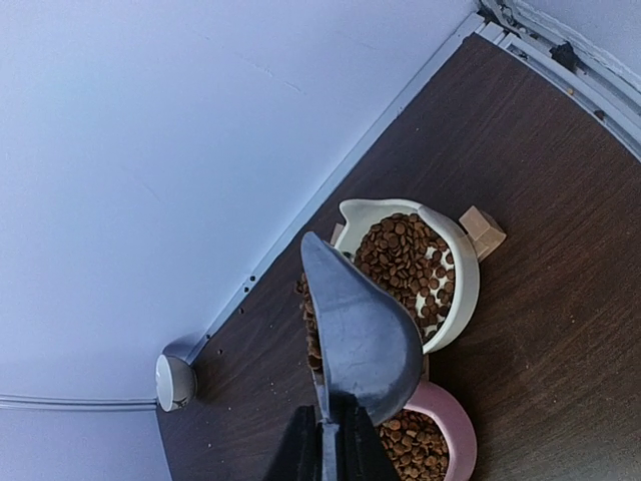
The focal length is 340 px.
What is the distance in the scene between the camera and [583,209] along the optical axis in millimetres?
196

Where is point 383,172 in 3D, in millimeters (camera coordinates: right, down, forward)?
(59, -68, 344)

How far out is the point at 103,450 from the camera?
0.677 m

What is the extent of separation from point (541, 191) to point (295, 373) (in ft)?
1.088

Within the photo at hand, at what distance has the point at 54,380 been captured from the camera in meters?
0.595

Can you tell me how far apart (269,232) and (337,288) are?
1.218 ft

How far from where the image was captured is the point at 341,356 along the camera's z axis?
0.095 meters

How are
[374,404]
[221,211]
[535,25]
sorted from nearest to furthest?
[374,404] → [535,25] → [221,211]

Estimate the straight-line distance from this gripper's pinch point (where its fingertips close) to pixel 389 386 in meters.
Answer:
0.020

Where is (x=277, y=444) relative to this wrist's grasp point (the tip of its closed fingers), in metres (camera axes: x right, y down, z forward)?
(-0.067, 0.224, 0.309)

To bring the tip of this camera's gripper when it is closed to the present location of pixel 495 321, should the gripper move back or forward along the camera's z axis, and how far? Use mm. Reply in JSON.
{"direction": "forward", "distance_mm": 144}

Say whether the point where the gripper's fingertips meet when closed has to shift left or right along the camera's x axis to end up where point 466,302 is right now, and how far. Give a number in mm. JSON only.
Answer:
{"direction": "right", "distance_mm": 95}

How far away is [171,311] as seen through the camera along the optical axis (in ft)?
1.752

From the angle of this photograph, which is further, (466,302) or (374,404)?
(466,302)

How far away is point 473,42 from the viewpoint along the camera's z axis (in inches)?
10.97

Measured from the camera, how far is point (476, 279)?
0.754 ft

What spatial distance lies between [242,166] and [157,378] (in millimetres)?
525

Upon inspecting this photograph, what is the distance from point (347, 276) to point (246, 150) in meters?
0.281

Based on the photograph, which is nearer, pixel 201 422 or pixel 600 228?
pixel 600 228

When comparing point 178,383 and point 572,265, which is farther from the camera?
point 178,383

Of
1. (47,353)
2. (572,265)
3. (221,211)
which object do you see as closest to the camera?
(572,265)

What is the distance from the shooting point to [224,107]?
0.993 feet

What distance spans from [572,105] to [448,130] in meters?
0.119

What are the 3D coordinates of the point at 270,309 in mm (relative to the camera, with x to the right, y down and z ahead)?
(-75, 96, 452)

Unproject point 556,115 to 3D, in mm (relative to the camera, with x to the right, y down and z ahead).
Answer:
(184, -98, 216)

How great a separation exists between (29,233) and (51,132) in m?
0.155

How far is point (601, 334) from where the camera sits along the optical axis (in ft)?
0.568
